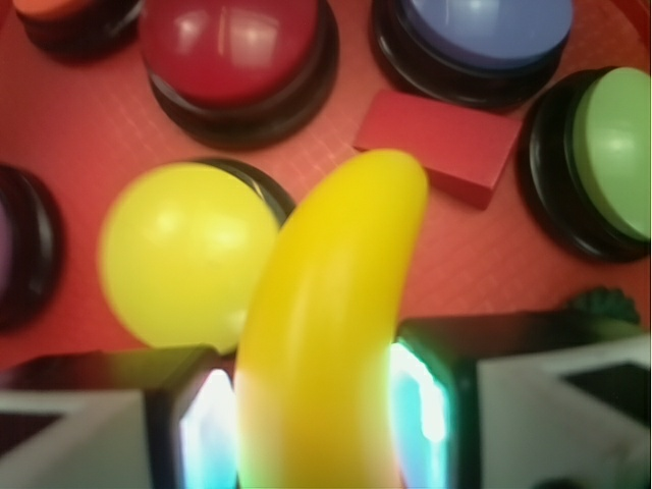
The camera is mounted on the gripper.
Range to point (579, 93)?
Approximately 4.7 inches.
Depth to point (202, 28), please.
Approximately 4.6 inches.
Compute the depth of point (67, 25) in camera coordinates.
Approximately 5.6 inches.
I want to know how far point (145, 277) is from point (642, 161).
Approximately 7.2 inches.
Say the depth of point (642, 161).
Approximately 4.2 inches.
Where along the depth axis is point (623, 217), counting from the camera?
Approximately 4.3 inches.
